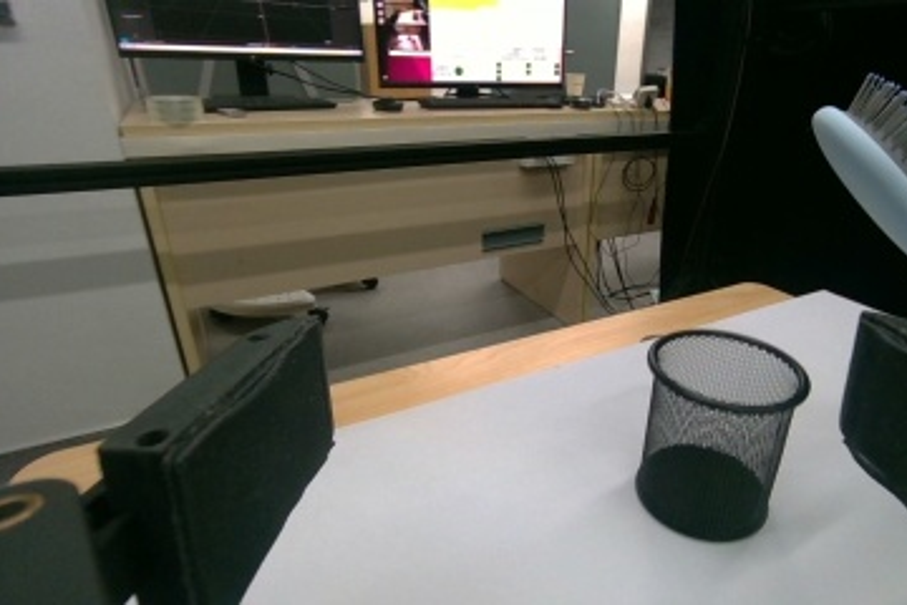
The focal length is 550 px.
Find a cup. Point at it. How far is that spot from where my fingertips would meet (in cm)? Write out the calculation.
Where the fingertips would meet: pixel (574, 338), depth ≈ 11.4 cm
Cup: pixel (731, 386), depth ≈ 35.0 cm
Ahead = object depth - fingertip depth = 35.0 - 11.4 = 23.6 cm
Right of the fingertips ≈ 12.1 cm
Down from the fingertips ≈ 4.7 cm
Straight-line distance = √(ahead² + right² + down²) = √(23.6² + 12.1² + 4.7²) = 26.9 cm
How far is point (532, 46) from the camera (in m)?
1.762
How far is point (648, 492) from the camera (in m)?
0.339
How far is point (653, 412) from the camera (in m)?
0.327
